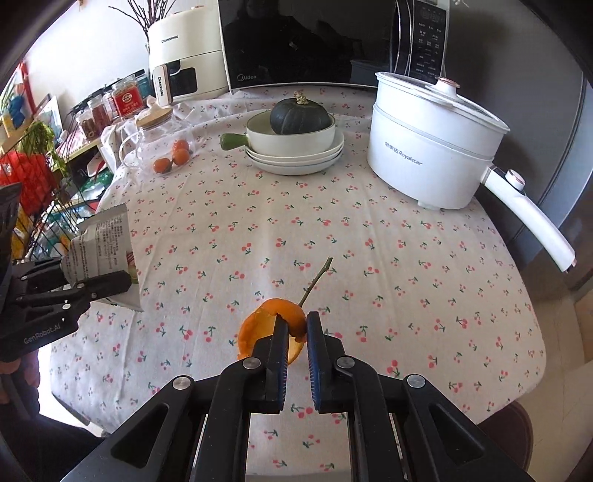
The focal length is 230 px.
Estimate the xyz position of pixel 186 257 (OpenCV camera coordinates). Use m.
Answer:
(-0.144, -0.003, 0.271)

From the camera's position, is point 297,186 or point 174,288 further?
point 297,186

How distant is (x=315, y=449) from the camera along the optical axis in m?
0.14

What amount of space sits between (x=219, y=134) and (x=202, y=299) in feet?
1.38

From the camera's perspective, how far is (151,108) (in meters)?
0.42

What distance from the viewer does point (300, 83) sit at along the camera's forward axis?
365 mm

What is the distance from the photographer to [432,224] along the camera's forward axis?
0.968 feet

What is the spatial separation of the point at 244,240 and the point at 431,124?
28.8cm

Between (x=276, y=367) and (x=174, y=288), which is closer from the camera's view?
(x=276, y=367)

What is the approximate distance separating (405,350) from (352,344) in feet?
0.18

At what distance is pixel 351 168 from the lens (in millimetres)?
374

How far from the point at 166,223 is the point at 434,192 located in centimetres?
40.7

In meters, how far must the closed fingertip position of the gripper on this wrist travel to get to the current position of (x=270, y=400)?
0.07

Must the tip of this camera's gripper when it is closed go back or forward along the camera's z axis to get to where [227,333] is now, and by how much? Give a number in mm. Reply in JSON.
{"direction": "forward", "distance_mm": 85}

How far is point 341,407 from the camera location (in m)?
0.06

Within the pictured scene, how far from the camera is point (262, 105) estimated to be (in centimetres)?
42.3

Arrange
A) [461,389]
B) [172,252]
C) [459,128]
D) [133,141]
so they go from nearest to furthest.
[461,389] < [459,128] < [172,252] < [133,141]

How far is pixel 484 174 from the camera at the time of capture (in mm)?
238

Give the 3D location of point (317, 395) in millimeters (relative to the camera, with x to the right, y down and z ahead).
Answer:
(6, 44, 65)

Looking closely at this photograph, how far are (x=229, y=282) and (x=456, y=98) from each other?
41.5cm

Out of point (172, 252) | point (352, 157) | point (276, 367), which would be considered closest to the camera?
point (276, 367)

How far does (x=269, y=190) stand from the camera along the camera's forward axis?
0.34 m

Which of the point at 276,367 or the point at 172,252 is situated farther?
the point at 172,252

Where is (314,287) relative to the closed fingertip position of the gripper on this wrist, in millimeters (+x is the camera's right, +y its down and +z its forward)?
(16, -9, 107)

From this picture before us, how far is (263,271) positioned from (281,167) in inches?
6.70

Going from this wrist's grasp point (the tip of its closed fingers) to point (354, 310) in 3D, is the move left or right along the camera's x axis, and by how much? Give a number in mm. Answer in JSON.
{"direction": "right", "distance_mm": 55}

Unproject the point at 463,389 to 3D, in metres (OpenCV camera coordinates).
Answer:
(0.167, 0.131, 0.157)
